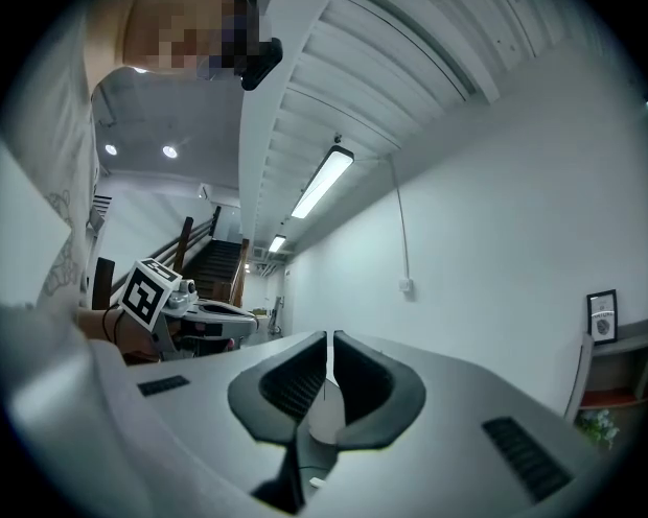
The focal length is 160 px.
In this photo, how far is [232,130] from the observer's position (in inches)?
111.70

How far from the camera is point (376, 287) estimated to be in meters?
1.321

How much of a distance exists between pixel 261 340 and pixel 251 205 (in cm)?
332.4

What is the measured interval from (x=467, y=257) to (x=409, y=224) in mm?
505

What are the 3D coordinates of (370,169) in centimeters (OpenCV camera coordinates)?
(50.5, -97.9, 155.2)

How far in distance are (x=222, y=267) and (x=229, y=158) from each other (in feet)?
10.379

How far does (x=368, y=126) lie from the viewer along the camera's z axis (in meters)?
1.062

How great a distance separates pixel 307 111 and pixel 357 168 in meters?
0.793

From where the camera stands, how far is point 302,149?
136.3 centimetres

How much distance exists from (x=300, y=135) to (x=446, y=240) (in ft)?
4.744

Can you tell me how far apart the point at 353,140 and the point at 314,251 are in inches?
76.43

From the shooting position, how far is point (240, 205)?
1.986m

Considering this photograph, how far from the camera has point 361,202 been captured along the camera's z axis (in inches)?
67.61

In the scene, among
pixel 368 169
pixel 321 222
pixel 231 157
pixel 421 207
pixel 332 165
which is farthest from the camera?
pixel 231 157

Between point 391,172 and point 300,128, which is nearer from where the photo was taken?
point 300,128

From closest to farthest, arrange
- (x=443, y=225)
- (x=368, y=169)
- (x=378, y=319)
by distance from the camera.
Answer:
(x=443, y=225) < (x=378, y=319) < (x=368, y=169)

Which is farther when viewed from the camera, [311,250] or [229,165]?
[229,165]

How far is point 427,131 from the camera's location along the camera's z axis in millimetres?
927

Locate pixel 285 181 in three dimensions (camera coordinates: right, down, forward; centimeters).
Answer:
(-48.2, -97.4, 183.8)

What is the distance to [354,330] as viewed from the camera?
1.497 meters

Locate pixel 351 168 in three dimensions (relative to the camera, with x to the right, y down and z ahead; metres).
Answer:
(0.298, -0.988, 1.571)

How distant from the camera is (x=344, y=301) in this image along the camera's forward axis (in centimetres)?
174.6
